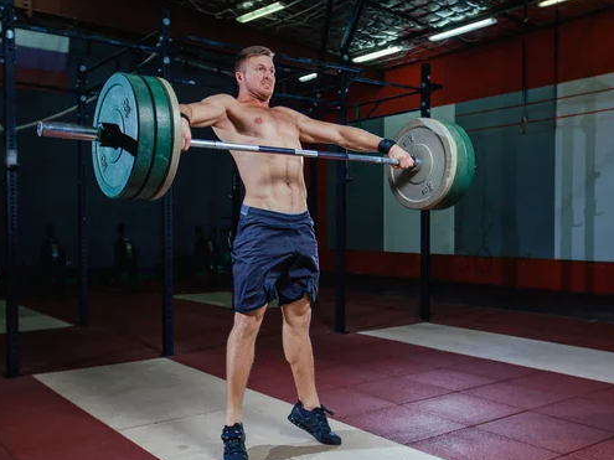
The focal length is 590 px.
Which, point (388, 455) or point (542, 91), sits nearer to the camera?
point (388, 455)

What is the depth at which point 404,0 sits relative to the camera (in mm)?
6020

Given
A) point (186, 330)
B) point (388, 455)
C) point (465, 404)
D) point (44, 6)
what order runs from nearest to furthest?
1. point (388, 455)
2. point (465, 404)
3. point (186, 330)
4. point (44, 6)

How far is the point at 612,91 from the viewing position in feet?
18.9

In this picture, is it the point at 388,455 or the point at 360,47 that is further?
the point at 360,47

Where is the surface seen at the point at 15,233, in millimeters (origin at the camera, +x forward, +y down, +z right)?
(3285, 21, -1653)

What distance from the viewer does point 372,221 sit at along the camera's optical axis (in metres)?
8.42

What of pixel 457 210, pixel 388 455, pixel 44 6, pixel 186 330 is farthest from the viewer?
pixel 457 210

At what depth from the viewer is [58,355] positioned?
3817 mm

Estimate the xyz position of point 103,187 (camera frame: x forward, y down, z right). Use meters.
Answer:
(2.05, -0.15, -0.71)

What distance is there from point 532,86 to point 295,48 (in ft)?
9.55

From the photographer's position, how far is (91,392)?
2.93 m

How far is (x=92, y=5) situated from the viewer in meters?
6.01

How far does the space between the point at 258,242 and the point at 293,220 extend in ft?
0.54

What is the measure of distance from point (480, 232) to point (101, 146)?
5.65 meters

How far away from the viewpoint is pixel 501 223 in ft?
22.1

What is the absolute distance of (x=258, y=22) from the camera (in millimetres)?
6862

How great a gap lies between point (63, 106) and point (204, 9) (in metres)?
2.73

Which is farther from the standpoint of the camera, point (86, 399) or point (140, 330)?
point (140, 330)

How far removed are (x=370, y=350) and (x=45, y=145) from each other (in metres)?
5.84

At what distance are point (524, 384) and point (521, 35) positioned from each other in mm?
4678

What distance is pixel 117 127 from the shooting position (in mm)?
1904

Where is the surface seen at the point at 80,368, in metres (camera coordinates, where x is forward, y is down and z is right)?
(3.45, 0.83, -1.35)
